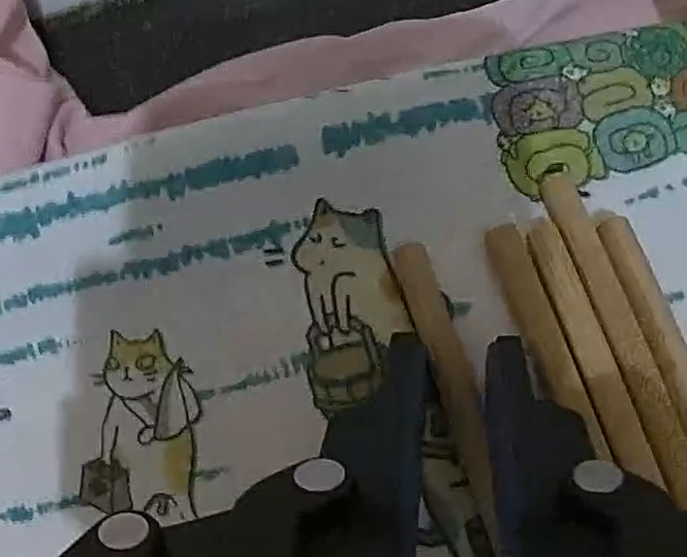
Find the distance between the cat-print cloth at (x=35, y=286) and the camera.
=> 0.136m, roughly.
distance pixel (x=596, y=12) and the cat-print cloth at (x=35, y=286)
=> It's about 0.161m.
What's the depth to pixel (x=596, y=12)?
=> About 0.152m from the camera.
Which has the larger depth value, pixel (x=373, y=482) or pixel (x=10, y=440)?
=> Pixel (x=10, y=440).
